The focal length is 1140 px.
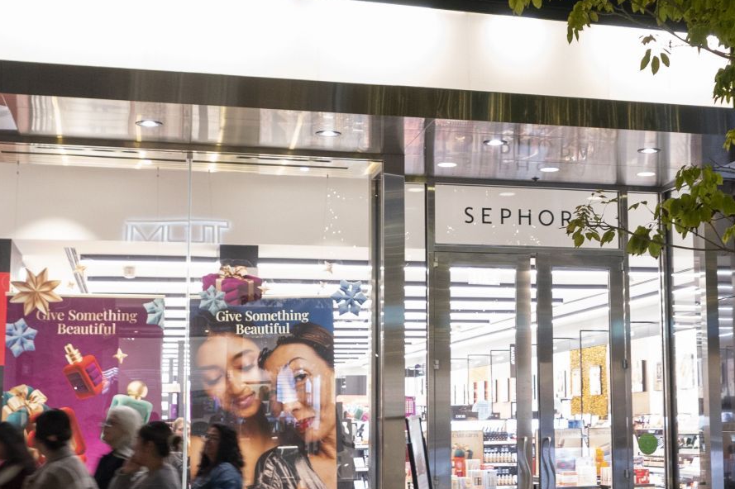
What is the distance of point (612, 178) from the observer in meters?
10.8

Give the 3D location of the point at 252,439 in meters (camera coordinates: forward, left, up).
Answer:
(9.58, 0.95, -1.63)

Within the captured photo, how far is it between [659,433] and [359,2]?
4.99 m

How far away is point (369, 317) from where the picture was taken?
9.91 meters

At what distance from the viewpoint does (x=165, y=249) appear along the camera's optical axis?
9691mm

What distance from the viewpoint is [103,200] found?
9.69m

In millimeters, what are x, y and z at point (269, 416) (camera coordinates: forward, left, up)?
(9641, 815, -1449)

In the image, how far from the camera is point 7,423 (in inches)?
290

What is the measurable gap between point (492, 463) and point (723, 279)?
2.80 meters

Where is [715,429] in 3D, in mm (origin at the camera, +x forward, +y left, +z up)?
(10416, -3265, -1734)

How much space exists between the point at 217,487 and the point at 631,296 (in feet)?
17.0

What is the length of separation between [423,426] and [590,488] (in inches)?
70.0

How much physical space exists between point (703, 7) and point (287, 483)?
18.8 ft

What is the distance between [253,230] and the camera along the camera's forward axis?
9.84 metres

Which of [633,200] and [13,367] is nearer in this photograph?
[13,367]

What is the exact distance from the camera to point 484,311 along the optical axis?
1066cm

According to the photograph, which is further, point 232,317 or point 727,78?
point 232,317

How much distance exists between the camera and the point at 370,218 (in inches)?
396

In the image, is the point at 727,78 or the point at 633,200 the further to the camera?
the point at 633,200

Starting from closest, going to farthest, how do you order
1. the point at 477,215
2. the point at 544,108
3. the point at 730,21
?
the point at 730,21 < the point at 544,108 < the point at 477,215

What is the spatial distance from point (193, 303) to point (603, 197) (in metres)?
4.05

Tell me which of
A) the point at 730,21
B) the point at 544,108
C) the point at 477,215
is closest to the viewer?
the point at 730,21

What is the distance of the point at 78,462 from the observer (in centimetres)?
563
